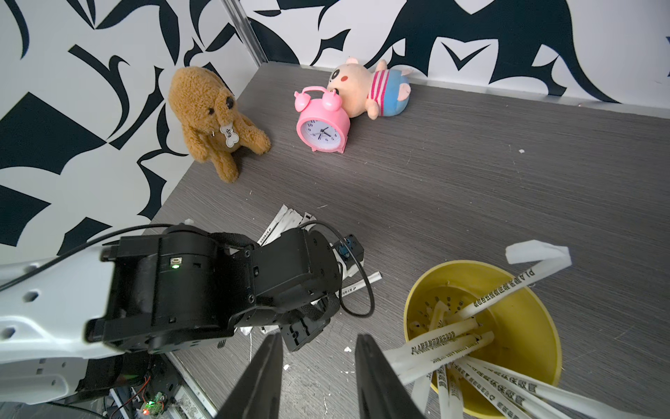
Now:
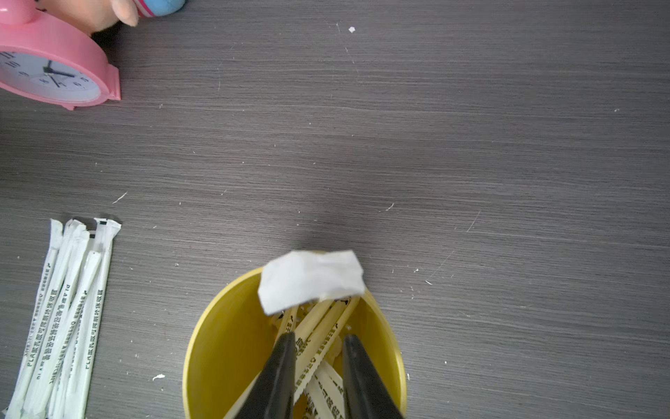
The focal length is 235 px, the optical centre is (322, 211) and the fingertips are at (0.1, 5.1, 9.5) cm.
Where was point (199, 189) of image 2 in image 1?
[374, 218]
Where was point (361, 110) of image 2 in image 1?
[518, 206]
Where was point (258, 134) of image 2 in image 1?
[427, 198]
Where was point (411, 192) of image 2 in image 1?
[555, 282]
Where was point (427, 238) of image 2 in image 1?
[566, 326]
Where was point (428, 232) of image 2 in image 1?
[568, 322]
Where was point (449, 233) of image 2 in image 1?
[593, 332]
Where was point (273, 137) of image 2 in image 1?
[439, 203]
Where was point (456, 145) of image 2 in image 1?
[612, 260]
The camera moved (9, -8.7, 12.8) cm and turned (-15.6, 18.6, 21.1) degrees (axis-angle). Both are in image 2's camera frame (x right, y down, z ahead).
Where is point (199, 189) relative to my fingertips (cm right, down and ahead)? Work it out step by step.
Match in image 1: (374, 218)
Lens distortion: small
With the camera's turn undone = (374, 218) rotated by (15.6, -18.6, -21.1) degrees = (285, 149)
Parallax in x = 285 - 199 = 86 px
Pixels from centre = 285 - 322 = -37 px
Depth = (focal length * move right - pixels from centre * move ahead) / parallax = (235 * 9 - (-37) * 12.8) / 86 = (2115 - (-473.6)) / 86 = 2588.6 / 86 = 30.1 cm
Right of the camera: about -15.8 cm
Down from the camera: about -2.6 cm
Offset = (right, down, depth) - fingertips = (-15.8, -2.6, 30.1) - (0.1, 5.1, 9.5) = (-15.9, -7.7, 20.6) cm
Between the fingers? no
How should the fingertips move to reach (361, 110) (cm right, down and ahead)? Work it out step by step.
Match in image 1: (518, 206)
Lens distortion: small
With the camera's turn undone = (518, 206) rotated by (15.6, -18.6, -21.1) degrees = (400, 97)
Parallax in x = 400 - 361 = 39 px
Pixels from centre = 400 - 322 = 78 px
Depth = (focal length * move right - pixels from centre * move ahead) / parallax = (235 * 9 - 78 * 12.8) / 39 = (2115 - 998.4) / 39 = 1116.6 / 39 = 28.6 cm
Right of the camera: about 4.8 cm
Down from the camera: about -11.5 cm
Offset = (right, down, depth) - fingertips = (4.8, -11.5, 28.6) - (0.1, 5.1, 9.5) = (4.7, -16.6, 19.1) cm
Between the fingers? no
